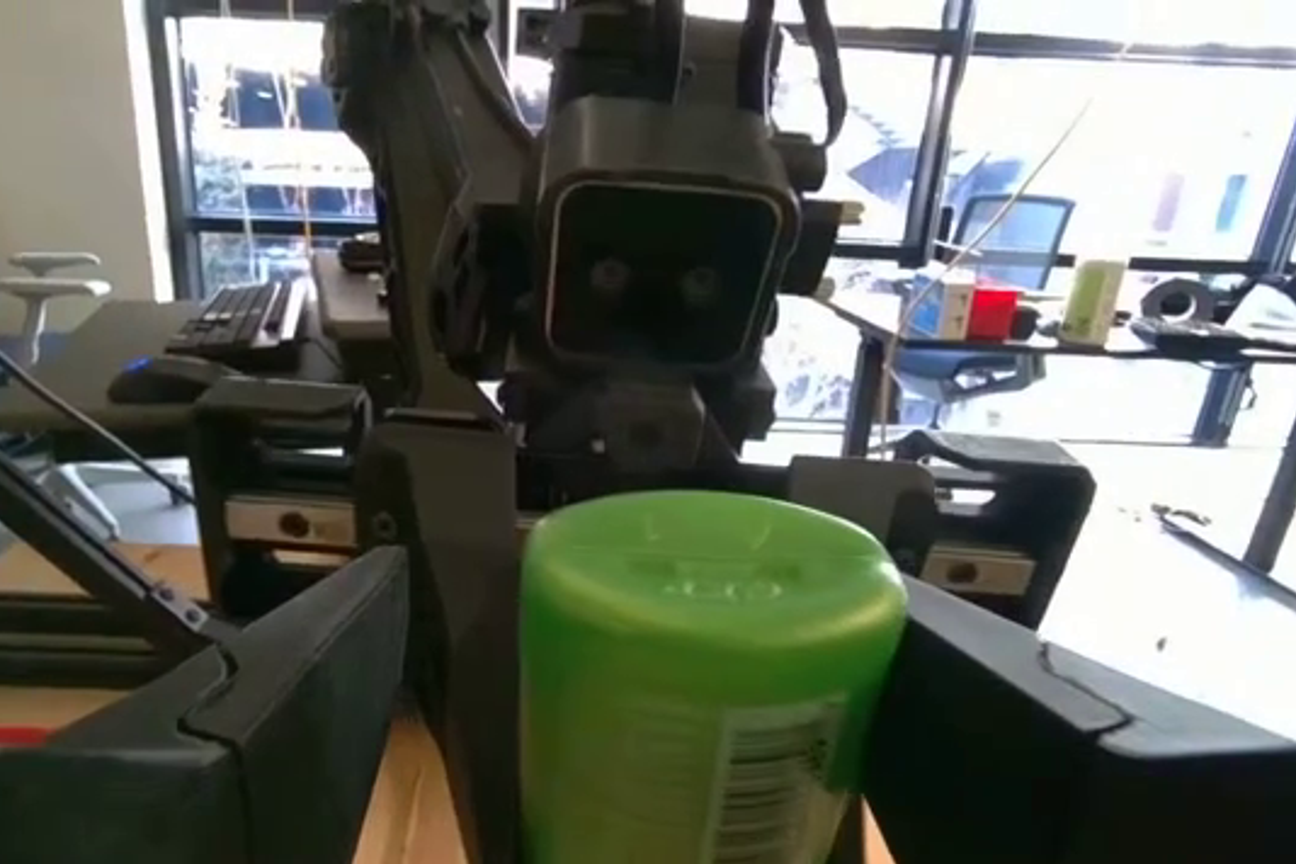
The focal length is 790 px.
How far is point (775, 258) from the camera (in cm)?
15.6
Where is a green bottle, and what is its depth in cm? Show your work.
Position in the image: (712, 603)
Opposite edges: (523, 683), (879, 683)
Span in pixels = 879 − 523 = 356 px
Actual span ≈ 3.5 cm
Depth = focal length × actual span ÷ span in pixels = 790 × 3.5 ÷ 356 = 7.8 cm
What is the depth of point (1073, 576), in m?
2.529
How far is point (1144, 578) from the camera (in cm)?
253.7
